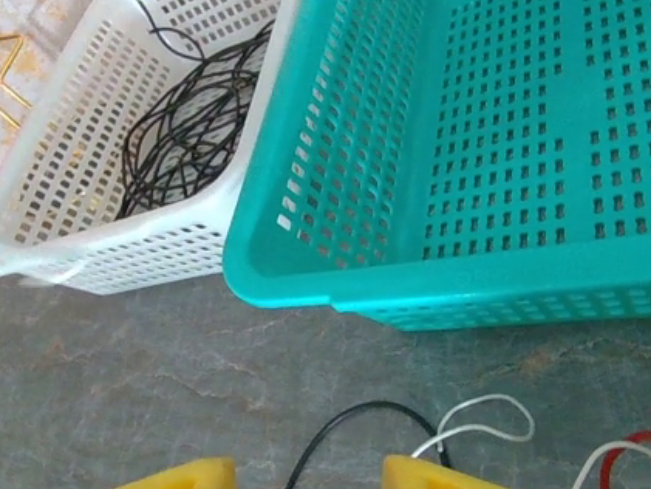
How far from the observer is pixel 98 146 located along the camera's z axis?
1.793 feet

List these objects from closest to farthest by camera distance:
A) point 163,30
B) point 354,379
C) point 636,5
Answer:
point 354,379, point 636,5, point 163,30

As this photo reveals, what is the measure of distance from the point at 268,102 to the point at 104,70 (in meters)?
0.328

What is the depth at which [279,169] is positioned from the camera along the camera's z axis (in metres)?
0.292

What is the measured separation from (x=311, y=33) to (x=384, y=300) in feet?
0.622

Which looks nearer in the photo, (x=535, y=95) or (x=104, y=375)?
(x=535, y=95)

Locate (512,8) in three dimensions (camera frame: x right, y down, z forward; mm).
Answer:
(127, -160, 417)

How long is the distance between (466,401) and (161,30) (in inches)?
19.33

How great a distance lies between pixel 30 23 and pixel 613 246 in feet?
2.294

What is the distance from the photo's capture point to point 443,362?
30.3 cm

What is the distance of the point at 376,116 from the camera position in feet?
1.208

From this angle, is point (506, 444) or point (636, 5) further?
point (636, 5)

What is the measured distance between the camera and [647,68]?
340mm

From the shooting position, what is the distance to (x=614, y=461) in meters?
0.242

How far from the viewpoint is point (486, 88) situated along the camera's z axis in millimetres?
392

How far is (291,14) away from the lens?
0.358 m

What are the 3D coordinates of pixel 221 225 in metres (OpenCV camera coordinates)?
(-0.057, -0.010, 0.328)

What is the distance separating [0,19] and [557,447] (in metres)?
0.692

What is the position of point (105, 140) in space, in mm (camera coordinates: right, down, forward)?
(-203, -96, 553)

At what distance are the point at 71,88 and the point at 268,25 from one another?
18.9cm

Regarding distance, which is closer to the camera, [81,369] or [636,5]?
[636,5]

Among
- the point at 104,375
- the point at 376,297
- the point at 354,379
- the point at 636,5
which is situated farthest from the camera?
the point at 104,375

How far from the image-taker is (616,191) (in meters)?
0.303
